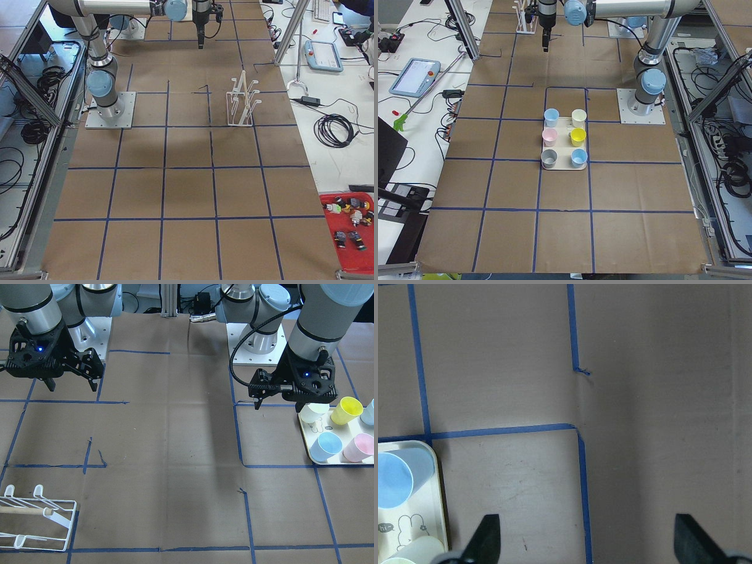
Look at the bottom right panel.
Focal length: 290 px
### Which direction, left or right, aligns the end effector with the blue cup @ (x=391, y=478)? Answer in JSON.
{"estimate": "left"}

### How far does the camera sit from the blue cup @ (x=391, y=478)? Use millimetres. Answer in JSON.
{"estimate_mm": 429}

